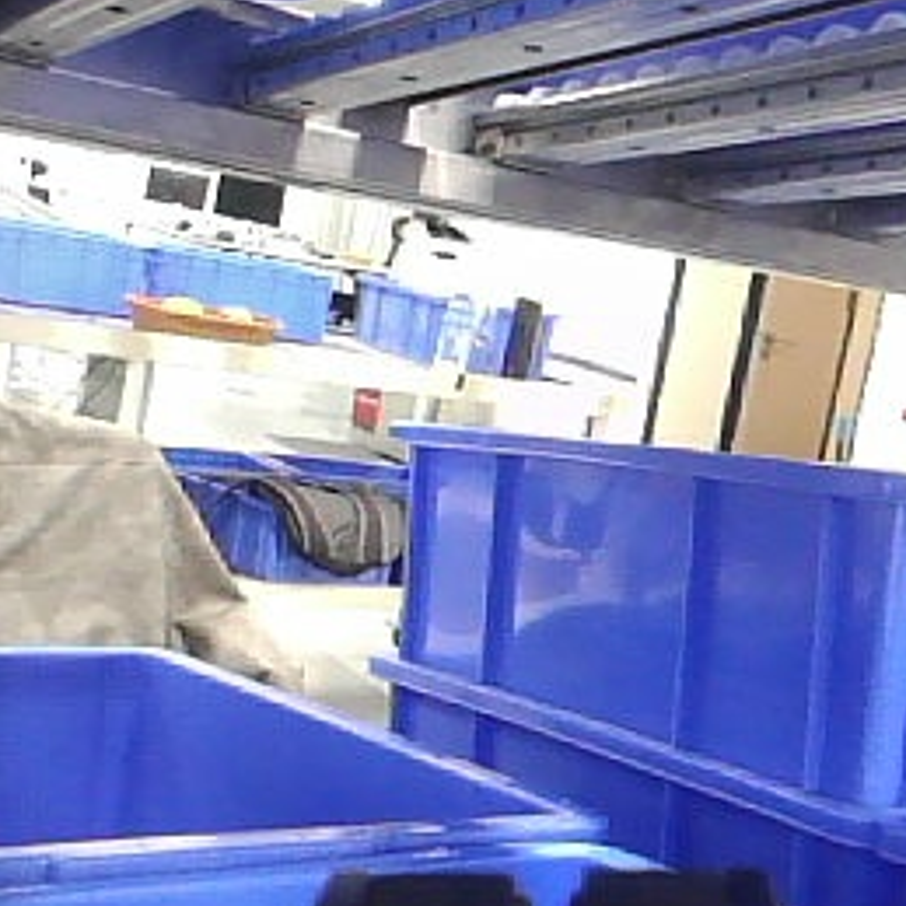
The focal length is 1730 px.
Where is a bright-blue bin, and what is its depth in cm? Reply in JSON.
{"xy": [851, 634], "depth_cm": 79.0}
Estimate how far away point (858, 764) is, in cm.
78.3
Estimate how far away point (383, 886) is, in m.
0.113
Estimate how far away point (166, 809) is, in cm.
92.9
